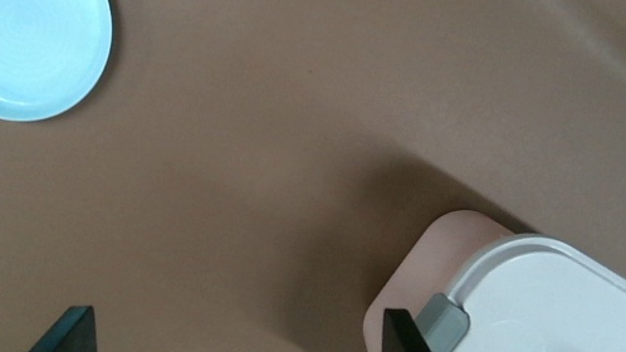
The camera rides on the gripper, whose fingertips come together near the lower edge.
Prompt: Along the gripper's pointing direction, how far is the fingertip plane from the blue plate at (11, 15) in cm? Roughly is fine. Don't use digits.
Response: thirty-one centimetres

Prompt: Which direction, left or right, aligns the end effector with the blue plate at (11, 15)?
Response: left

